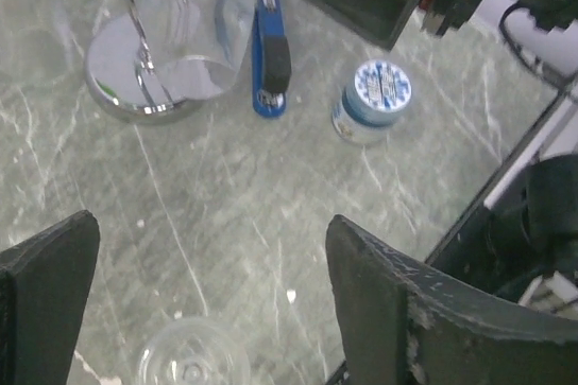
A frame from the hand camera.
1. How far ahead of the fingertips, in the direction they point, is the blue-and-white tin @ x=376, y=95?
0.256m
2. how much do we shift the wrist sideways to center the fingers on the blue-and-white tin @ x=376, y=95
0.146m to the right
